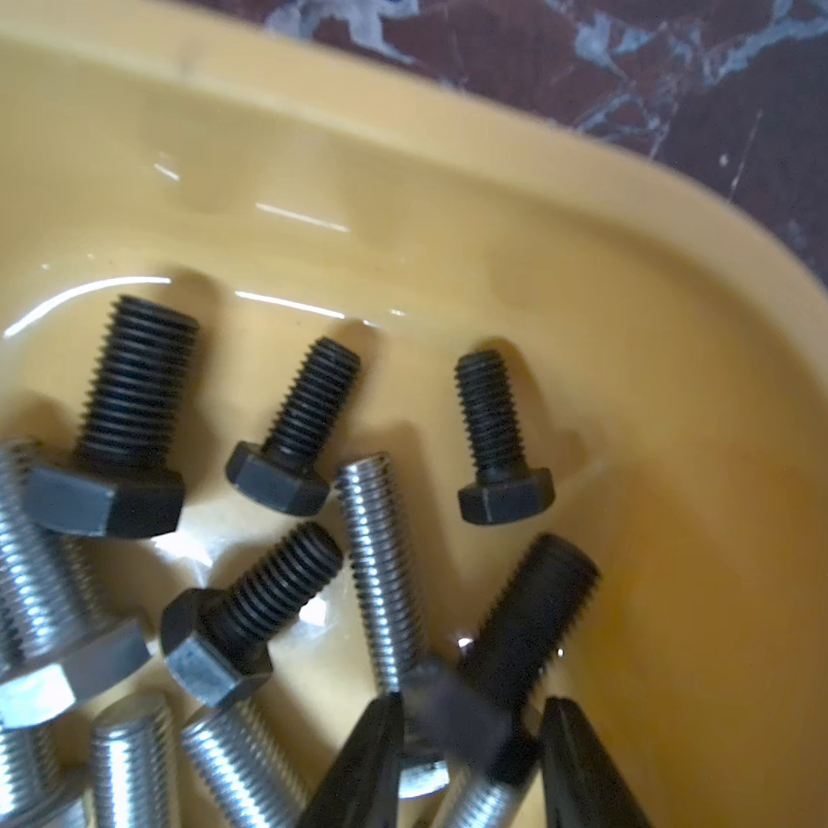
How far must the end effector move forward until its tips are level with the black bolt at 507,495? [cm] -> 1.9 centimeters
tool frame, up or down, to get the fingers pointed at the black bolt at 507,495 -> Up
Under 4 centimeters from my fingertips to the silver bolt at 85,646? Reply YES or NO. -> NO
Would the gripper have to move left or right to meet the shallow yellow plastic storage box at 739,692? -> Right
